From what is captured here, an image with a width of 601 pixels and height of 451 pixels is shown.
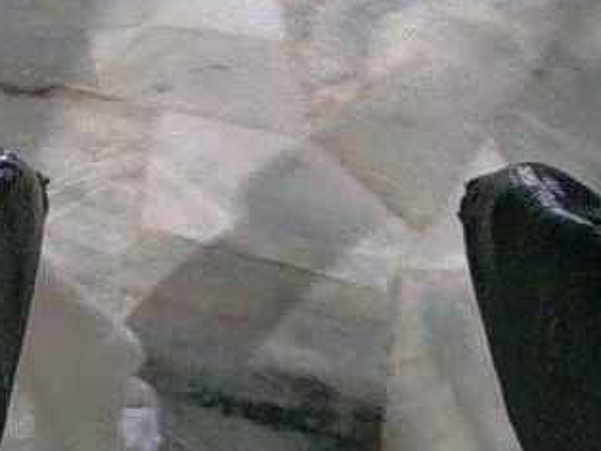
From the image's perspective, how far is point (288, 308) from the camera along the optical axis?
2.539 ft

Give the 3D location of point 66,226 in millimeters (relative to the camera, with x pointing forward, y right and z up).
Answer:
(797, -247, -1)

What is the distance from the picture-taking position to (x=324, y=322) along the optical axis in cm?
77.0

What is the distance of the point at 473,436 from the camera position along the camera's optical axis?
0.73m

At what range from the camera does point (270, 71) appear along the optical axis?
0.89m

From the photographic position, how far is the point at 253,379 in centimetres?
74.2

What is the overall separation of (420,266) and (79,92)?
1.394 ft

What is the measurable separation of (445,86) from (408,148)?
9.2cm

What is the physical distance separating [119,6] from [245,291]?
39.9cm

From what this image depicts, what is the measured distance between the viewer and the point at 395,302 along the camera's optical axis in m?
0.78

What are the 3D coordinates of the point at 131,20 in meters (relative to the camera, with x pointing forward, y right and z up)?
(0.912, -0.205, 0.249)

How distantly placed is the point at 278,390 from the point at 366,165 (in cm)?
26.1

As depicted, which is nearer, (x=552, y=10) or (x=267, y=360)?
(x=267, y=360)

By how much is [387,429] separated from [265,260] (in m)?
0.20

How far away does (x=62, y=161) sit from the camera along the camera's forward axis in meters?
0.83

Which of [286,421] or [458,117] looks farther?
[458,117]

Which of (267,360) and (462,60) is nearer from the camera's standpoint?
(267,360)

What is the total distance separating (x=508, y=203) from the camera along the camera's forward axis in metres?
0.09

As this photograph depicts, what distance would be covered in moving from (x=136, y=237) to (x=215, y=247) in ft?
0.27

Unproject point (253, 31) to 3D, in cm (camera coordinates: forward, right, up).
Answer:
(91.4, -5.6, 23.2)

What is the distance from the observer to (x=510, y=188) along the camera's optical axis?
92mm
